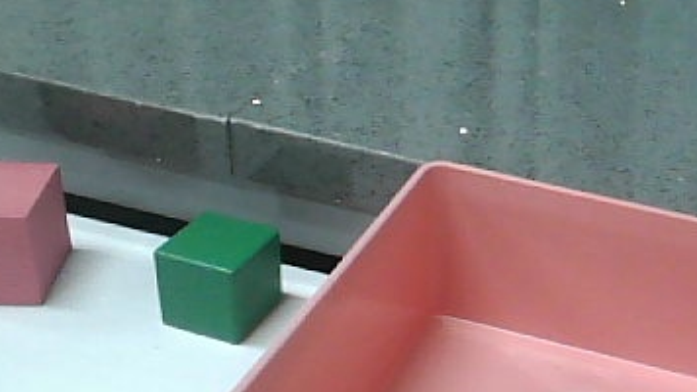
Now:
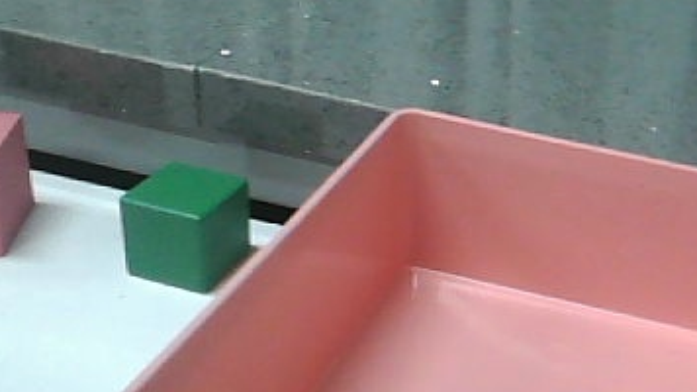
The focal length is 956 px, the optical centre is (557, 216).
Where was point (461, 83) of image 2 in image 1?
[489, 130]
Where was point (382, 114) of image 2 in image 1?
[412, 167]
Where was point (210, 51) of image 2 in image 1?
[242, 101]
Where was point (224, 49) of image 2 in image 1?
[255, 99]
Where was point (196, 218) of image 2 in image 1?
[229, 271]
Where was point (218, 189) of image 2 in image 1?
[250, 241]
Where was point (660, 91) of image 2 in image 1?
[688, 136]
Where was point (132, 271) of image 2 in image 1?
[166, 320]
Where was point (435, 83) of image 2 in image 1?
[463, 131]
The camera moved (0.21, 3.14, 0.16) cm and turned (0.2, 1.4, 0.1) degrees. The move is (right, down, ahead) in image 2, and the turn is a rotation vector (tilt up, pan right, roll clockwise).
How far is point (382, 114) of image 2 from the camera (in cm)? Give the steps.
Same point in image 1: (412, 167)
Lens distortion: small
Corrected for the turn = (412, 167) rotated by (-0.2, -1.4, -0.1) degrees = (388, 170)
Disparity in y = 170 - 114 = 56 px
Pixels from centre = 170 - 216 = -46 px
Depth = (focal length * move down - pixels from centre * move ahead) / disparity = (956 * 3.14 - (-46) * 0.16) / 56 = (3001.84 - (-7.36)) / 56 = 3009.2 / 56 = 53.7 cm
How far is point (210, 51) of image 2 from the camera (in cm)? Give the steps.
Same point in image 1: (242, 101)
Lens distortion: small
Corrected for the turn = (242, 101) rotated by (-0.2, -1.4, -0.1) degrees = (216, 104)
Disparity in y = 104 - 51 = 53 px
Pixels from centre = 104 - 216 = -112 px
Depth = (focal length * move down - pixels from centre * move ahead) / disparity = (956 * 3.14 - (-112) * 0.16) / 53 = (3001.84 - (-17.92)) / 53 = 3019.76 / 53 = 57.0 cm
